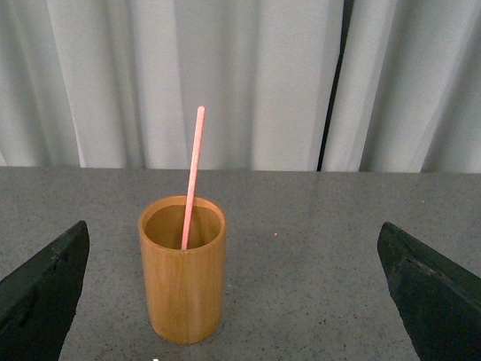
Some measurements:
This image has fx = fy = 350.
the holder at (182, 291) up/down offset (gripper frame) - Down by 0.196 m.
sideways move to the holder at (182, 291) - Left by 0.022 m.
the holder at (182, 291) offset from the jaw tips along pointing direction - 0.135 m.
